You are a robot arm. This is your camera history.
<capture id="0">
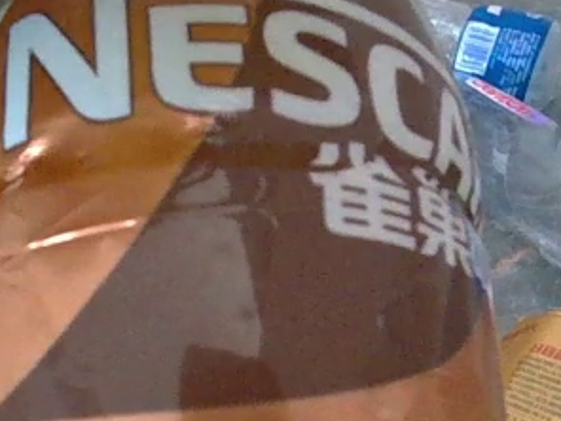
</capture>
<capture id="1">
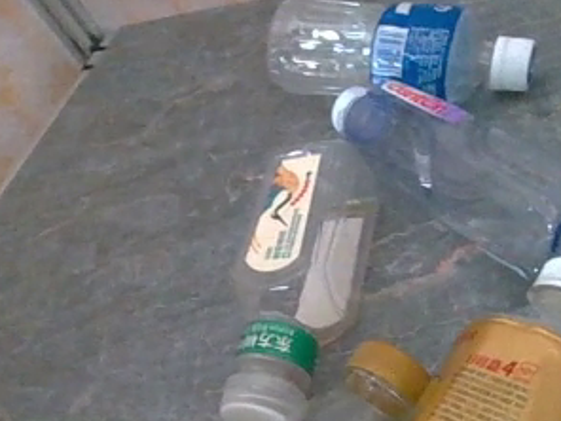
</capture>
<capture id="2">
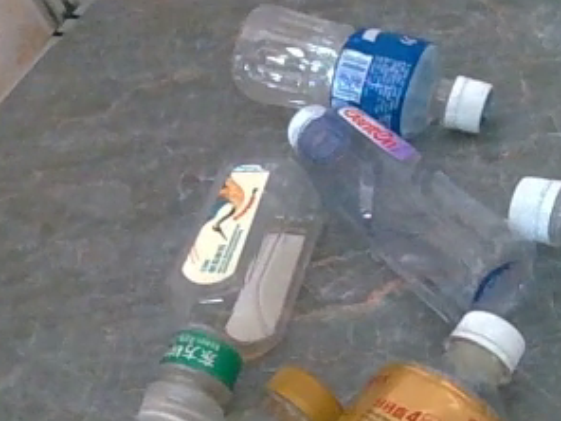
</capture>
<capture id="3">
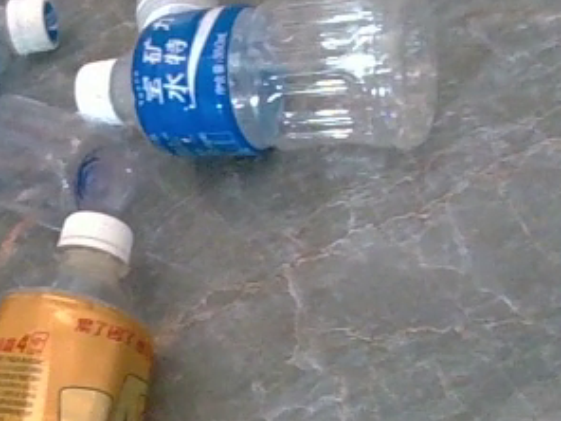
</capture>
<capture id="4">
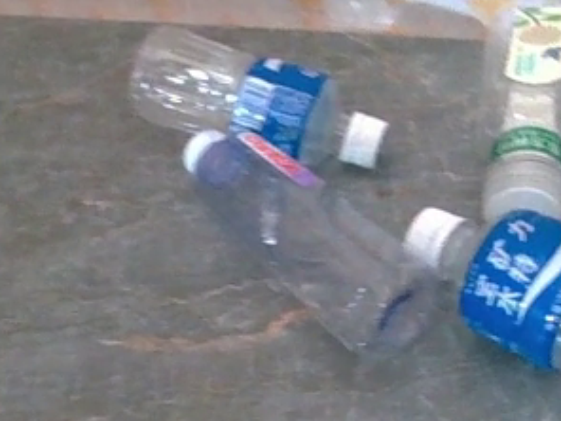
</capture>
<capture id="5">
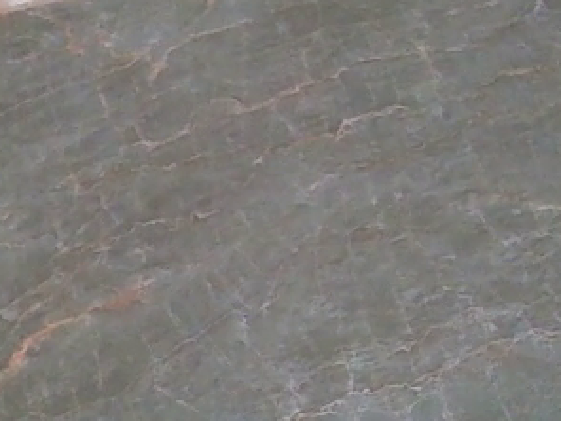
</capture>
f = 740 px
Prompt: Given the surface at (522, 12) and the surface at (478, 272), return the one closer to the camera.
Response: surface at (478, 272)

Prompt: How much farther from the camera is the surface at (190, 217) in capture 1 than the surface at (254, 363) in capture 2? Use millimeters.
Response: 123

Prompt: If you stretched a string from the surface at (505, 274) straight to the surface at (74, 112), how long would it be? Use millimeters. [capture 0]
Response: 358

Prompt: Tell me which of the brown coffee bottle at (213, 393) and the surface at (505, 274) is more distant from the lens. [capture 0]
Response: surface at (505, 274)

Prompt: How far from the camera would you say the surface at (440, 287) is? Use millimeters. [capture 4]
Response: 391

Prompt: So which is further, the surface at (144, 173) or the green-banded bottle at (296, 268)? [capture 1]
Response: surface at (144, 173)

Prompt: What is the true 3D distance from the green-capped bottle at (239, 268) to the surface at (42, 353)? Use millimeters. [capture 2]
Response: 168

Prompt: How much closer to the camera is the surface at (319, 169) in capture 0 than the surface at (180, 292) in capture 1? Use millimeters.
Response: 420

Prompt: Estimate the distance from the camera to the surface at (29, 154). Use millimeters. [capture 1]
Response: 711

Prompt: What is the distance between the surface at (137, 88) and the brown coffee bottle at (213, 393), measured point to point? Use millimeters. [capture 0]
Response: 26

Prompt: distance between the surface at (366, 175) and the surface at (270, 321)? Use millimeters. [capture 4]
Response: 122

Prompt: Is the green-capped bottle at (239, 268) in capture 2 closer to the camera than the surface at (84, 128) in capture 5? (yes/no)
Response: Yes.

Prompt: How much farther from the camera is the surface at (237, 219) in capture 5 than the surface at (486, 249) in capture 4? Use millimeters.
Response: 68

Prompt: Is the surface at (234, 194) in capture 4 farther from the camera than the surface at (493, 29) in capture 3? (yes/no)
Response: Yes.

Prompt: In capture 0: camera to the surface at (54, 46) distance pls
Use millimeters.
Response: 64

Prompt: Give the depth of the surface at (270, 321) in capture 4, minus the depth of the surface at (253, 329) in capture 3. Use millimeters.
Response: 93

